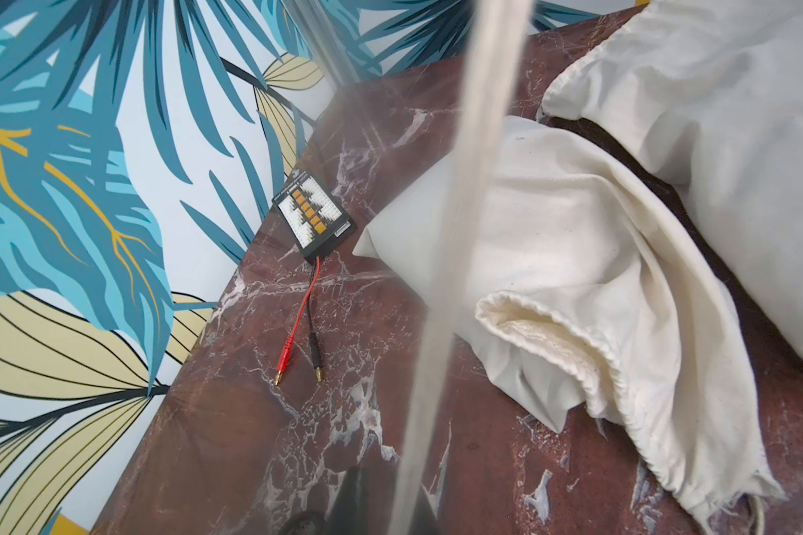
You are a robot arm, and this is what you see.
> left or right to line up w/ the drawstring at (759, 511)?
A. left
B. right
B
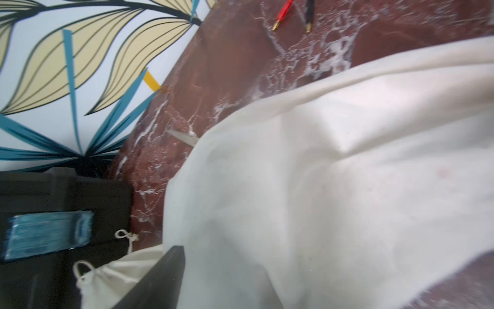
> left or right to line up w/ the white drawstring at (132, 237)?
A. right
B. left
B
